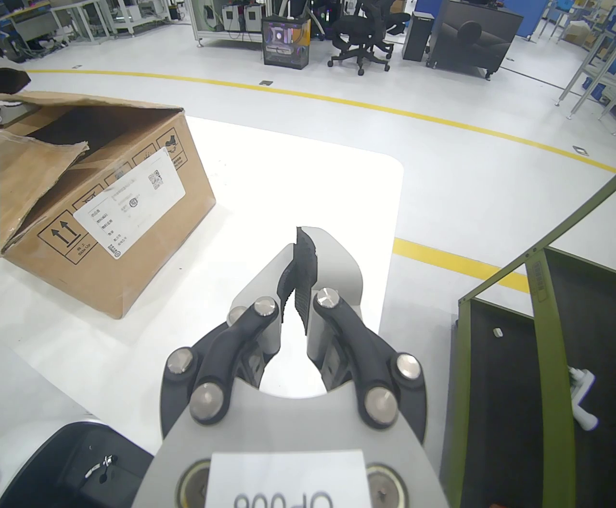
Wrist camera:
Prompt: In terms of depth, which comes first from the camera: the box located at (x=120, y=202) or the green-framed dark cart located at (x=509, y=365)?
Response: The box.

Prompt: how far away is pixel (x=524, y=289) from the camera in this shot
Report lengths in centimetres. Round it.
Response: 101 centimetres.

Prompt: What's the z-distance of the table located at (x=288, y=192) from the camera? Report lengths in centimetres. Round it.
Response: 44 centimetres.

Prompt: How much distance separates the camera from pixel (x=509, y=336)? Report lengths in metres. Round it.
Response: 0.78 metres.

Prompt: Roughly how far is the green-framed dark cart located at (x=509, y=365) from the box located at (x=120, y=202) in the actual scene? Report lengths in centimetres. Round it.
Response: 112 centimetres.

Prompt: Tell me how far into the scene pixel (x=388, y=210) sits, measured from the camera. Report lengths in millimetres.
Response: 415 millimetres.

